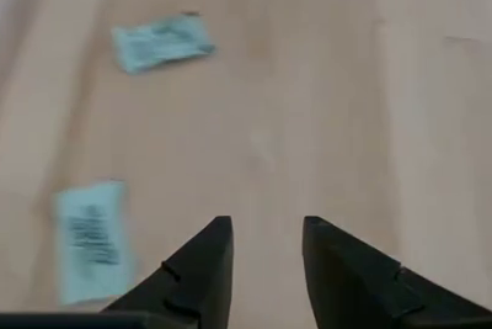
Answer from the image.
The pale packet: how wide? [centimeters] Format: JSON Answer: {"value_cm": 3.5}
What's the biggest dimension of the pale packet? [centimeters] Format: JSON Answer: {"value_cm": 6.0}
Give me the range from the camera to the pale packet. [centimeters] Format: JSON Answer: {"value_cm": 20.5}
